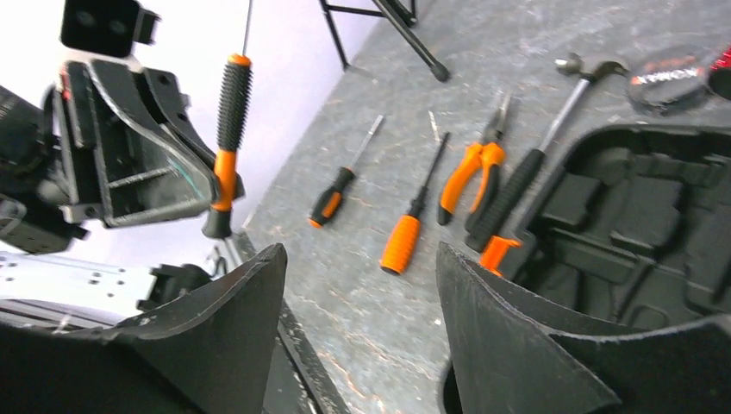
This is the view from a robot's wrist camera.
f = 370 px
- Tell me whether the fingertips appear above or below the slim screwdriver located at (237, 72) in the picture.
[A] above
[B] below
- B
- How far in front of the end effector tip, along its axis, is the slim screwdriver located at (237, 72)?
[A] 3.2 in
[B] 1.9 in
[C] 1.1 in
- A
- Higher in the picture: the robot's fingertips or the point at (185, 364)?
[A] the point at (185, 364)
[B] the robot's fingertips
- B
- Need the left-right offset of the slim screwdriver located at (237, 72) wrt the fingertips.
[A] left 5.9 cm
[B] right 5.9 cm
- A
